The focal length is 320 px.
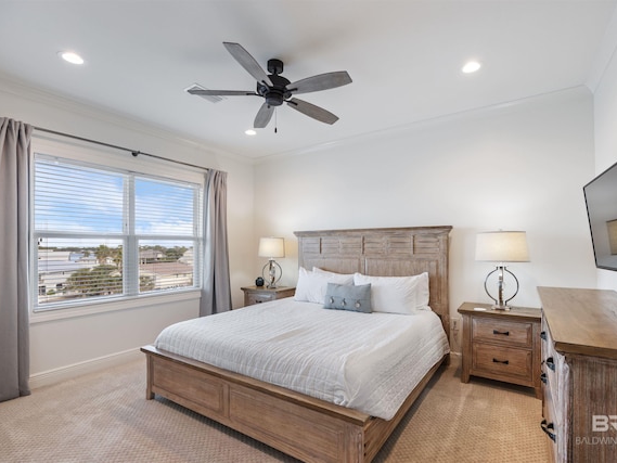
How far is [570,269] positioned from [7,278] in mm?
5149

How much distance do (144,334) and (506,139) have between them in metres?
4.75

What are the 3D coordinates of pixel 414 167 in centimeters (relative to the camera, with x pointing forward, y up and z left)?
(388, 80, -133)

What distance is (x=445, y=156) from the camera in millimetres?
3666

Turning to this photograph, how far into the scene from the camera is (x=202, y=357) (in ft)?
8.12

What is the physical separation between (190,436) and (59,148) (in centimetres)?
302

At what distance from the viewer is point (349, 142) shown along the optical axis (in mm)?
4363

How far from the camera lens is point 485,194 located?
3.41 m

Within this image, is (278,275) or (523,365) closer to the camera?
(523,365)

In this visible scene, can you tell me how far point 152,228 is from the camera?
412 centimetres

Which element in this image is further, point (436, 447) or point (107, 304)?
point (107, 304)

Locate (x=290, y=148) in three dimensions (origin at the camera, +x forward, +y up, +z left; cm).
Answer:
(480, 127, 27)

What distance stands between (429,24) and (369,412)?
245 centimetres

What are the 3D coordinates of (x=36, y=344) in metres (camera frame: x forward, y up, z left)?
(3.09, -1.08, 2.59)

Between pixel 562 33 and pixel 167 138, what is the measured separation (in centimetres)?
416

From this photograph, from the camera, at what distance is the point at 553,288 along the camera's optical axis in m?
2.31

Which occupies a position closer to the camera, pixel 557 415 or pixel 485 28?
pixel 557 415

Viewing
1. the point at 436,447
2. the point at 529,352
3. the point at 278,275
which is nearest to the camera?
the point at 436,447

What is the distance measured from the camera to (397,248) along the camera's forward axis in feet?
12.5

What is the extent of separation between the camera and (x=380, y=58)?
245cm

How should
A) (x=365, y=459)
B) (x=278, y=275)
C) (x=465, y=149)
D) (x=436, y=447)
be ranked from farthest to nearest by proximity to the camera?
(x=278, y=275) → (x=465, y=149) → (x=436, y=447) → (x=365, y=459)

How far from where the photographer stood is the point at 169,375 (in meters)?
2.66

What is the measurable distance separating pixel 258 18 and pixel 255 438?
2748 millimetres
